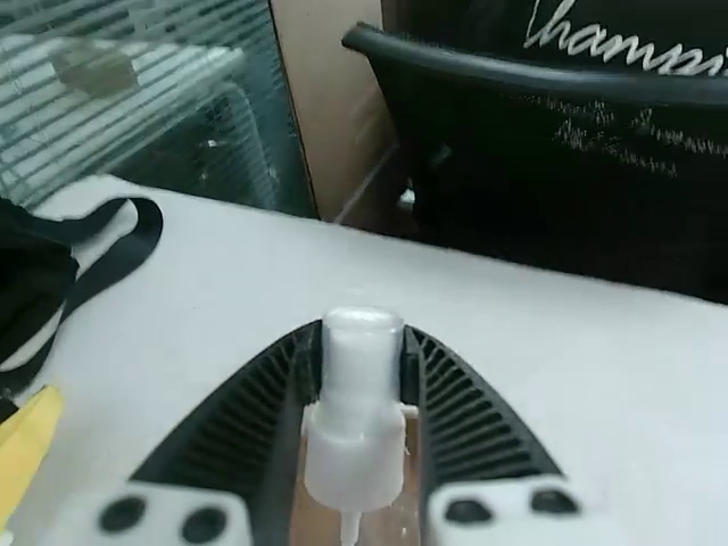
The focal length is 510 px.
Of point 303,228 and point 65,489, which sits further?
point 303,228

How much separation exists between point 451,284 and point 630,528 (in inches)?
11.33

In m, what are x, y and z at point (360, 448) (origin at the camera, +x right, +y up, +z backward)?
(-0.004, -0.046, -0.136)

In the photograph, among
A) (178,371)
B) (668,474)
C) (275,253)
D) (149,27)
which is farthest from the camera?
(149,27)

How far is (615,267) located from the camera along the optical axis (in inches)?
25.97

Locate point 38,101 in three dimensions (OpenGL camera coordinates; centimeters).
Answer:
(-52.2, 26.7, -79.7)

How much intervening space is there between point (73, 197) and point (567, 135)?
0.726 metres

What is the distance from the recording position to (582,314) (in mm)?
521

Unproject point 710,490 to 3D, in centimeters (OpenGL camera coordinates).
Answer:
(24.6, -15.9, -37.3)

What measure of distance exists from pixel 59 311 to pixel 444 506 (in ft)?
2.012

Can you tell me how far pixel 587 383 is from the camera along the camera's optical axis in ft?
1.491

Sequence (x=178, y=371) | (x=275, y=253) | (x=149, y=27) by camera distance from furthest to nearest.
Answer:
(x=149, y=27)
(x=275, y=253)
(x=178, y=371)

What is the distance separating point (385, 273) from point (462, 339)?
0.134 metres

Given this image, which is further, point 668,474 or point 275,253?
point 275,253

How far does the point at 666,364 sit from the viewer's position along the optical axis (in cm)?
46.5

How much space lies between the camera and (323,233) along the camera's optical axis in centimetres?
67.4

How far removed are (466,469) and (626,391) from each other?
1.362 feet

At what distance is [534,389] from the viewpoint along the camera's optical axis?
45.4cm

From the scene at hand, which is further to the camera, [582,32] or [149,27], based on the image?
[149,27]

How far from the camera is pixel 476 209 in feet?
2.246

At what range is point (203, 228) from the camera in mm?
707

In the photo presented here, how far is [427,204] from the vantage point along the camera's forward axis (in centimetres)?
74.8

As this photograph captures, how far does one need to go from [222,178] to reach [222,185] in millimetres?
19
